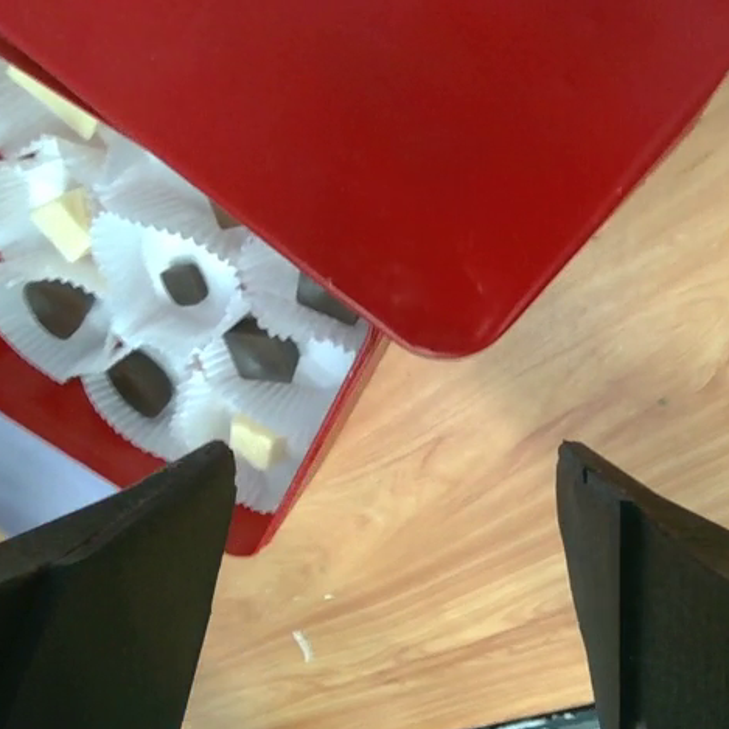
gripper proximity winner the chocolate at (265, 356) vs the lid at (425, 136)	The lid.
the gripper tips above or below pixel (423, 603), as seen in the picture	Above.
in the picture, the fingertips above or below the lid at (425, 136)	Below.
